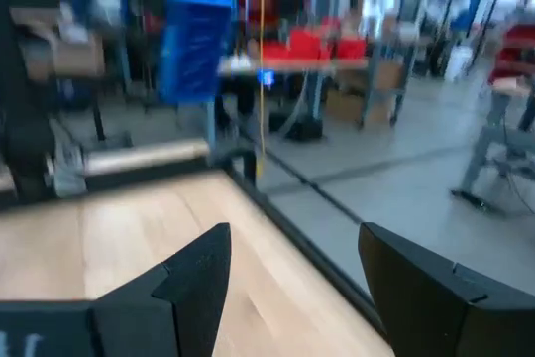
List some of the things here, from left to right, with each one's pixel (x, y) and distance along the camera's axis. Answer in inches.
1. red plastic bin: [271, 51]; 104.3 in
2. red plastic bin: [303, 44]; 106.8 in
3. cardboard box: [344, 105]; 141.8 in
4. red plastic bin: [349, 49]; 113.8 in

